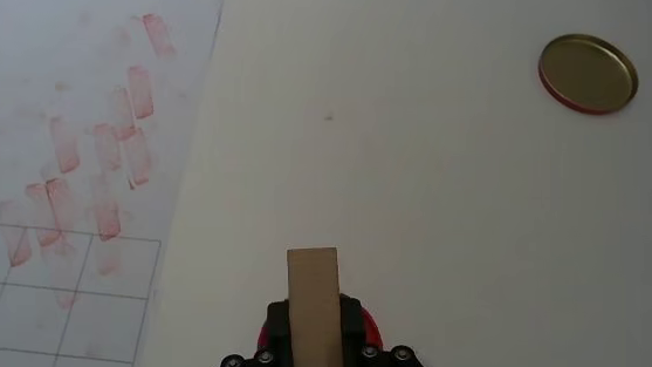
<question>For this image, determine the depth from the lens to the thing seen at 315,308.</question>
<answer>16.3 cm</answer>
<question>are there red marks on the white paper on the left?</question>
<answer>Yes, there are several faded red smudges on it.</answer>
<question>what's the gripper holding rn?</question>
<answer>a flat brown rectangular piece</answer>
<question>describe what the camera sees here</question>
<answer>A gripper holds a brown rectangular piece over a pale surface, with a gold round lid at upper right and red-smudged paper with a drawn grid on the left.</answer>
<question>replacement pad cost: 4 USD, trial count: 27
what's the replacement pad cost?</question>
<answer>The replacement pad costs 4 USD.</answer>
